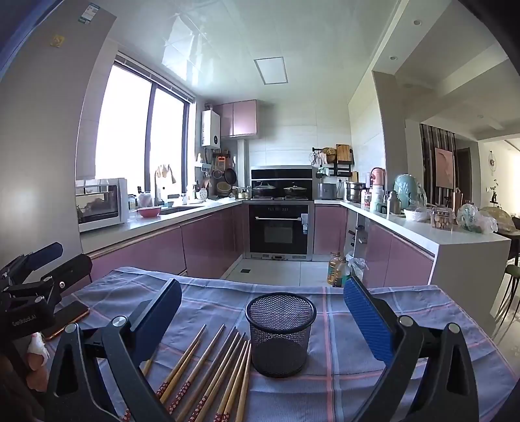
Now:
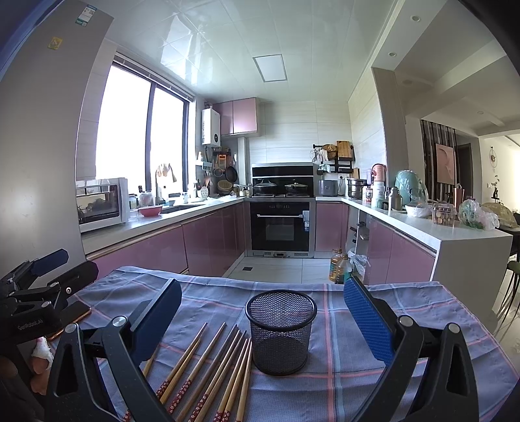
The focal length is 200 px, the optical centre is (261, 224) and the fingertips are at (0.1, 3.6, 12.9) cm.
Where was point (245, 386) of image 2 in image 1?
[245, 388]
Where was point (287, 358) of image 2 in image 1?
[286, 360]
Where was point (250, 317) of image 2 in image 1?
[250, 319]
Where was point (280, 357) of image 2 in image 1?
[280, 359]
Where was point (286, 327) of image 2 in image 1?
[285, 330]
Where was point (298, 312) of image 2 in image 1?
[297, 314]
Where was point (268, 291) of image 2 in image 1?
[267, 294]
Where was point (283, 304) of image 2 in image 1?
[282, 307]
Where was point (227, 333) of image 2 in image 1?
[226, 335]
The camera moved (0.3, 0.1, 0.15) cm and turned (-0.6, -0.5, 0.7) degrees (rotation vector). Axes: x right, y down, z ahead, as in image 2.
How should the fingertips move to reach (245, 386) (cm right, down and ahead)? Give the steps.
In image 1: (245, 388)
Lens distortion: too large to triangulate
Depth by eye ≈ 19.0 cm
Right of the camera ≈ -2.0 cm
Down from the camera ≈ 20.4 cm
From the fingertips = (right, down, depth) - fingertips = (-2.0, 20.4, 19.0) - (0.1, 3.6, 12.9) = (-2.1, 16.8, 6.1) cm
If I closed now, would that point be between the fingertips? no
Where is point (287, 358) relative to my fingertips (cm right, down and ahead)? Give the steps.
In image 1: (286, 360)
Lens distortion: too large to triangulate
Depth by eye ≈ 20.8 cm
Right of the camera ≈ 3.2 cm
Down from the camera ≈ 16.8 cm
From the fingertips = (right, down, depth) - fingertips = (3.2, 16.8, 20.8) - (0.1, 3.6, 12.9) = (3.1, 13.2, 7.9) cm
If I closed now, would that point be between the fingertips? no
